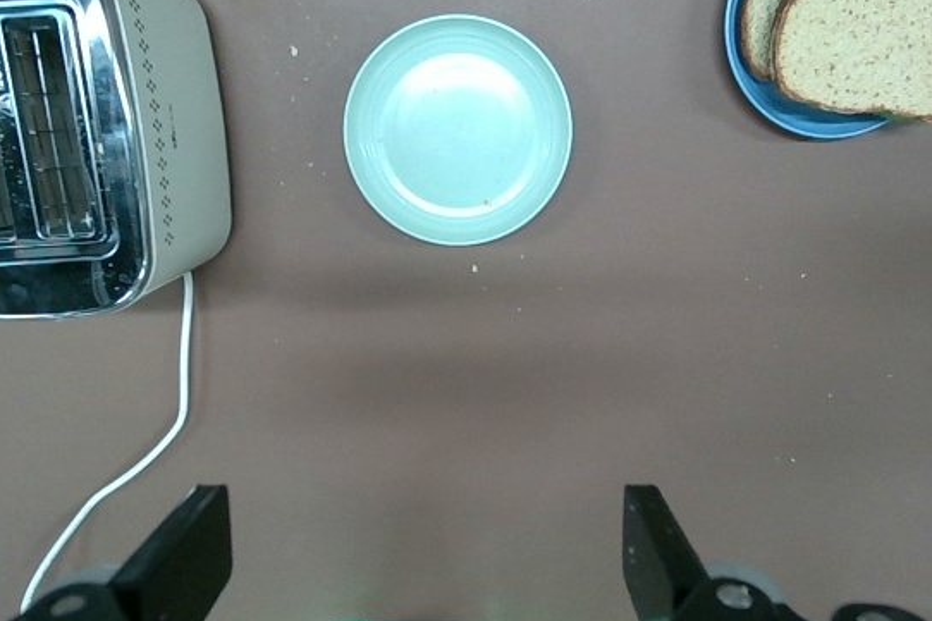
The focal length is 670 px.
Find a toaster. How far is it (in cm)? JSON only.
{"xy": [74, 169], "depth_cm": 46.0}
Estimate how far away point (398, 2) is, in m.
0.582
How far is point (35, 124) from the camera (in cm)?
43.4
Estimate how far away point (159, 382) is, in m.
0.645
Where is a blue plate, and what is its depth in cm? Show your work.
Location: (456, 114)
Opposite edges: (458, 16), (458, 245)
Size in the image = 245 − 16 = 229 px
Physical size ≈ 19.8 cm
Depth = focal length × physical size / size in the image = 670 × 19.8 / 229 = 57.9 cm
